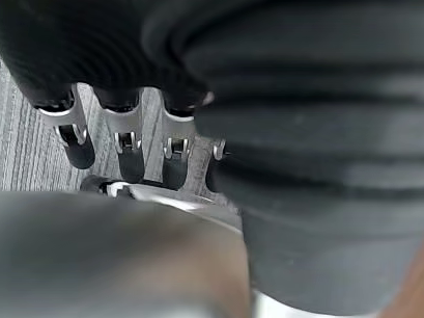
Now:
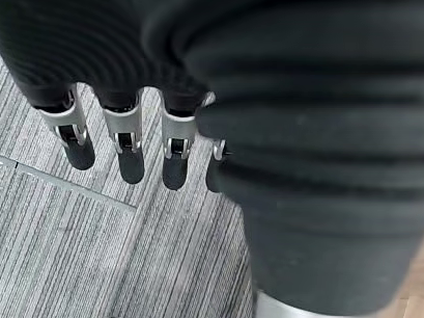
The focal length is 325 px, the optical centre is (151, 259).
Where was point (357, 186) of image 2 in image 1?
on the gripper
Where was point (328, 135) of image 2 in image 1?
on the gripper
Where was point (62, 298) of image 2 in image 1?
[38, 159]
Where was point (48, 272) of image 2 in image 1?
[17, 131]
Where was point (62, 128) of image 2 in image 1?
on the gripper
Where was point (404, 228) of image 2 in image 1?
on the gripper
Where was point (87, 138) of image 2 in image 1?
on the gripper
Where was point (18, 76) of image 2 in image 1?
on the gripper
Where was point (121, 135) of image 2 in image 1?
on the gripper
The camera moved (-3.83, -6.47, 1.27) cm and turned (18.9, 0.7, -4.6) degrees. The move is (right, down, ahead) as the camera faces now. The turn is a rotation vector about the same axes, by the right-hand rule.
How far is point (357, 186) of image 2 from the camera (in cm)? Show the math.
Match in image 1: it moves with the camera, so can't triangulate
Estimated depth ≈ 4.8 cm
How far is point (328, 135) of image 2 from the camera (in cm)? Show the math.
Match in image 1: it moves with the camera, so can't triangulate
Estimated depth ≈ 4.6 cm
